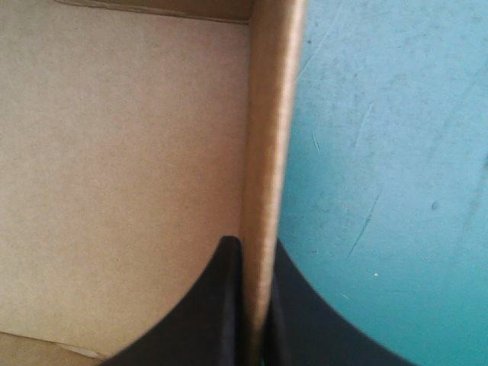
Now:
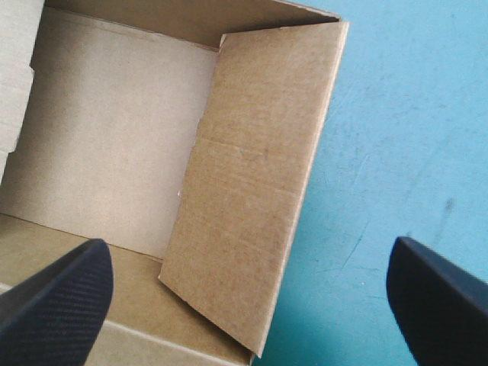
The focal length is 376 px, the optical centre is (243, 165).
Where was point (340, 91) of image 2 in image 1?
[326, 14]
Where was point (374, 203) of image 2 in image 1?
[385, 169]
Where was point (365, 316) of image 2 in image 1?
[382, 315]
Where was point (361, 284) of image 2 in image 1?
[374, 275]
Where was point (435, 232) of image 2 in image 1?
[471, 199]
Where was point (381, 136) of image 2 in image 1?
[390, 75]
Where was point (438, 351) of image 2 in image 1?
on the gripper
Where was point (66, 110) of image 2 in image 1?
out of view
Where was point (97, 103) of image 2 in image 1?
out of view
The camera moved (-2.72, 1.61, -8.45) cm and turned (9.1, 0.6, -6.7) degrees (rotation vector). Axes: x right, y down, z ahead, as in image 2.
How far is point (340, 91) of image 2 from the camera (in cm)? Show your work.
Match in image 1: (326, 14)
Lens distortion: small
Without the rotation = (326, 14) rotated by (-9.1, -0.6, 6.7) degrees = (331, 90)
Disparity in x = 331 - 340 = -9 px, too small to triangulate
Estimated depth ≈ 30.1 cm
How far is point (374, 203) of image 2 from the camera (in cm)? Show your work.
Match in image 1: (385, 169)
Lens distortion: small
Without the rotation = (385, 169) rotated by (-9.1, -0.6, 6.7) degrees = (378, 246)
Disparity in y = 246 - 203 = 43 px
Pixels from centre = 246 - 165 = 81 px
Depth = (focal length * move down - pixels from centre * move ahead) / disparity = (376 * 1.61 - 81 * (-8.45)) / 43 = (605.36 - (-684.45)) / 43 = 1289.81 / 43 = 30.0 cm
